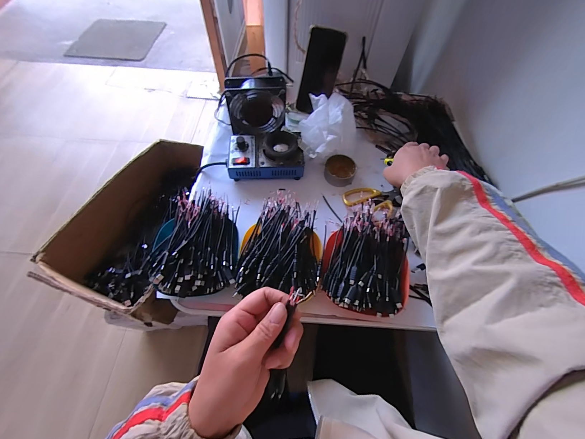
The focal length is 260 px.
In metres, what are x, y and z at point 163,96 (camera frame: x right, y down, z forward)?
(-0.706, -0.671, 1.418)

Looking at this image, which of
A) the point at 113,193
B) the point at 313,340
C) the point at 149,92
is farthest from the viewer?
the point at 149,92

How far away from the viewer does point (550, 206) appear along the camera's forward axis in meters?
0.40

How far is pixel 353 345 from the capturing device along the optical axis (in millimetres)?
495

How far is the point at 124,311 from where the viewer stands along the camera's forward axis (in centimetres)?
51.2

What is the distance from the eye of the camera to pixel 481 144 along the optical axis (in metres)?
0.58

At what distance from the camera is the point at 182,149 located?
0.83 metres

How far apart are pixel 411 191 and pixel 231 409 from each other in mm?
329

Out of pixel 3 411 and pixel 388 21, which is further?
pixel 3 411

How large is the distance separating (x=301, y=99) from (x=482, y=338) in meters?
0.55

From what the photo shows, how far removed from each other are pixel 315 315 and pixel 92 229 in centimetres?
60.8

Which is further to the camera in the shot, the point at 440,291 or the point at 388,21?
the point at 388,21

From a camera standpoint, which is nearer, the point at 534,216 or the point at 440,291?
the point at 440,291

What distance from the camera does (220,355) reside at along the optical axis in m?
0.22

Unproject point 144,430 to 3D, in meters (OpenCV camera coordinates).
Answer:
(-0.124, 0.176, 0.217)

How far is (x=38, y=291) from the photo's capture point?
0.91 meters

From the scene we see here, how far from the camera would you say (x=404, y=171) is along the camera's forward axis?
413mm

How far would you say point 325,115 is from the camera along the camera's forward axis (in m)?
0.53

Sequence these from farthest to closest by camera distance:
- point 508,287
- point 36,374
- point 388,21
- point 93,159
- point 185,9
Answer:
point 185,9
point 93,159
point 36,374
point 388,21
point 508,287

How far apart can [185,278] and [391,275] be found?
31.0 cm

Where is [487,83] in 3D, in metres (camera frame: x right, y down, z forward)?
(0.423, -0.295, 0.566)

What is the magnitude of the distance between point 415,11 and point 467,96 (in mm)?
227

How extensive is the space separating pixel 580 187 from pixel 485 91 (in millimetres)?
312
